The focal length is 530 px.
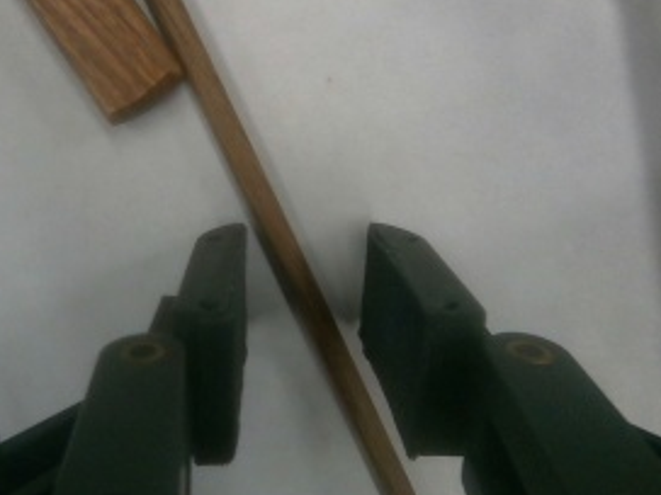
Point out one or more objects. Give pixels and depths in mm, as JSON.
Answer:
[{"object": "wooden handle", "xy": [86, 20], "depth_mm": 87}, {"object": "chopstick", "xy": [268, 224], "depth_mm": 109}]

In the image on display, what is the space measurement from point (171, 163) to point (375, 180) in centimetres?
4.2

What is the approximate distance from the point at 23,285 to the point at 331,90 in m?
0.076

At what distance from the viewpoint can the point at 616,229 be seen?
0.399 feet

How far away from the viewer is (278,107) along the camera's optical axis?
0.344 ft

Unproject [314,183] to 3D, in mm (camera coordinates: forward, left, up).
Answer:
(109, 4, 13)

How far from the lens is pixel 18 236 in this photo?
0.332ft

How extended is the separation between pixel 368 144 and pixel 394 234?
0.87 inches

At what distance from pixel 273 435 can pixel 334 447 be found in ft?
0.046

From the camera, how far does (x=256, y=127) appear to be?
105 millimetres

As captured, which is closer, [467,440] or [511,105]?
[467,440]

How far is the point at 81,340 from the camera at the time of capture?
4.25 inches

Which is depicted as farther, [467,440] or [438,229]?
[438,229]

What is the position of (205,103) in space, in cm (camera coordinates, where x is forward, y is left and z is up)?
(10.2, 2.5, 2.9)

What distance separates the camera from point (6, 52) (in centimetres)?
9.4

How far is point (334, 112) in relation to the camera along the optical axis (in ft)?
0.351

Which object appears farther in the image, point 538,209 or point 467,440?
point 538,209

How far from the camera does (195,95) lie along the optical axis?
0.102 m
